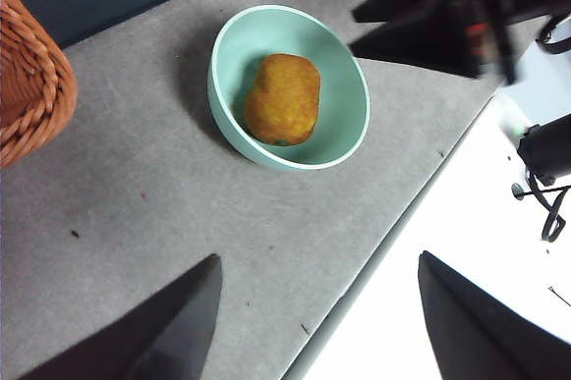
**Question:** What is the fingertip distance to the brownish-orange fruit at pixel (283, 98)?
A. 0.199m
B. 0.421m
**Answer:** A

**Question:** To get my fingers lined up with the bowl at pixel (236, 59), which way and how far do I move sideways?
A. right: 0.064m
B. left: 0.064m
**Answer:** B

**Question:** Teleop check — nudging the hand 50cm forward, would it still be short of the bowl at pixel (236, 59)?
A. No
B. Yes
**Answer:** A

